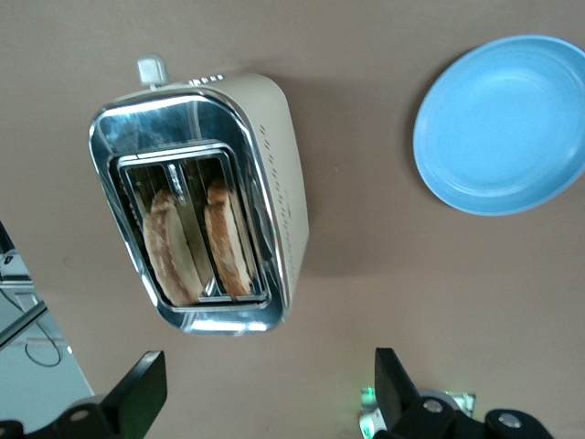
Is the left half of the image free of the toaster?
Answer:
no
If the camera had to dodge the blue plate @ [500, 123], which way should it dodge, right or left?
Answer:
left
